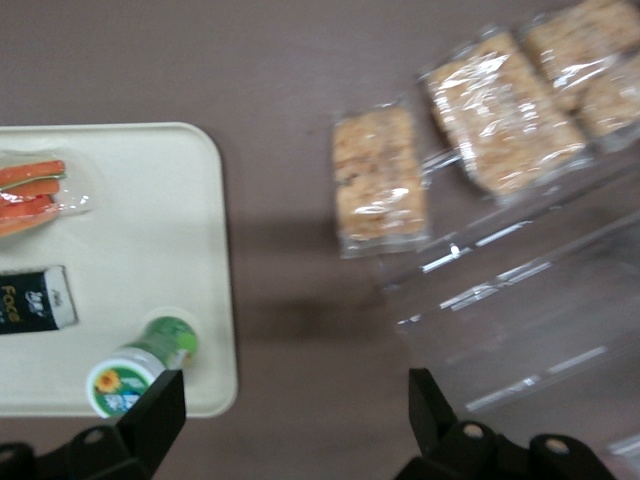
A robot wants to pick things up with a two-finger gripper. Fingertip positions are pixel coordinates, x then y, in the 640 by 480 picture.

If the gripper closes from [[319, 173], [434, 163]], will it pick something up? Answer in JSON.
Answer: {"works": true}

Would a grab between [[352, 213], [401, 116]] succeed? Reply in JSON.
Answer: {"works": false, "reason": "too_narrow"}

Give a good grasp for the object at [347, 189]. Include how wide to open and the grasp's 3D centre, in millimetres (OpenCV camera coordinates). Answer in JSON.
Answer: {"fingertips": [[321, 181], [433, 172]], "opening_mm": 86, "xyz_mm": [40, -48, 295]}

